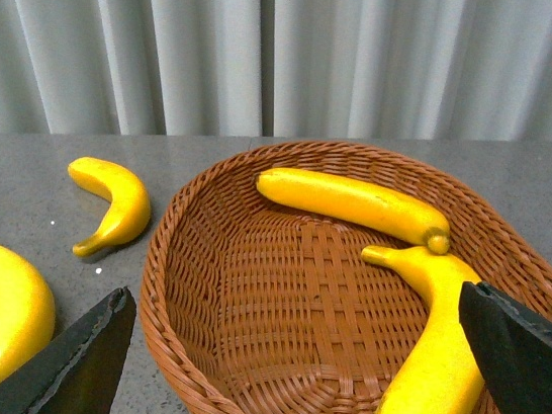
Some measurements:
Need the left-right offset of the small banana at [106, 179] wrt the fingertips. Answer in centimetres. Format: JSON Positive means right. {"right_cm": -16.6}
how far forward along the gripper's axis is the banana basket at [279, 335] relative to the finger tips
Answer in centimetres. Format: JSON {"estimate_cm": 11.9}
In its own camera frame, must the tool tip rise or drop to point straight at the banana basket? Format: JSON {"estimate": "down"}
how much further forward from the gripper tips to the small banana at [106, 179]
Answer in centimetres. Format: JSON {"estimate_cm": 31.1}
